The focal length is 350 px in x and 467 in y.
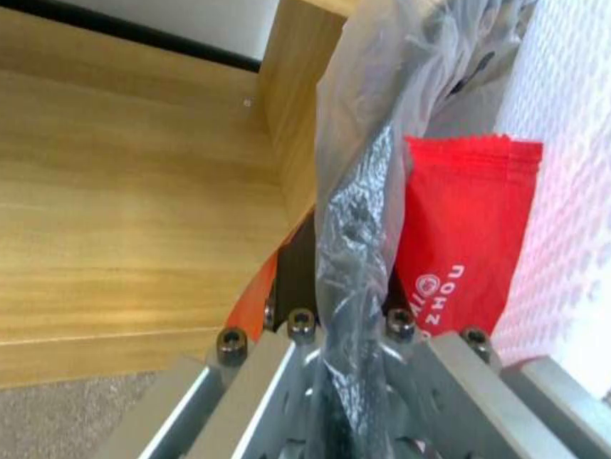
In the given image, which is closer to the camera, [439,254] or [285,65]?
[439,254]

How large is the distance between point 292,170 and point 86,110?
0.951 feet

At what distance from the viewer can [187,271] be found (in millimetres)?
426

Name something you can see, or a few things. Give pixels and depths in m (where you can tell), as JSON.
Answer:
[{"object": "red wrapper", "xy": [468, 231], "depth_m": 0.131}, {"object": "plastic liner", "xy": [361, 217]}]

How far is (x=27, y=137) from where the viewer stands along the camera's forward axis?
1.352 ft

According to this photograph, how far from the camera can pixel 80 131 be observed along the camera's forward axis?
44.8 centimetres

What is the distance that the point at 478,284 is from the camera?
13.4 cm

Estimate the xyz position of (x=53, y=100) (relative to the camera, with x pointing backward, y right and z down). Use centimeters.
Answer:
(-45.2, -33.5, -12.9)

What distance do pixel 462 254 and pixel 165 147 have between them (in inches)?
18.04

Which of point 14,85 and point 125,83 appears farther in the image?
point 125,83

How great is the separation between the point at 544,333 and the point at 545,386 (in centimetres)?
4.6

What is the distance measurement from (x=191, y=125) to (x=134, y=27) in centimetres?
23.3

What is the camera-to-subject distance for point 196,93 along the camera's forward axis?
0.575 metres

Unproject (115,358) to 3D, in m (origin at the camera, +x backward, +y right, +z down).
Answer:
(-0.386, -0.216, 0.110)

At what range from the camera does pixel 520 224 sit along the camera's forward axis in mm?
127

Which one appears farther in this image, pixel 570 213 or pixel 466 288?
pixel 466 288

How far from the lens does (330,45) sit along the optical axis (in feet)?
1.405

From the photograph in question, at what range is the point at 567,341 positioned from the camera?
10.4 centimetres
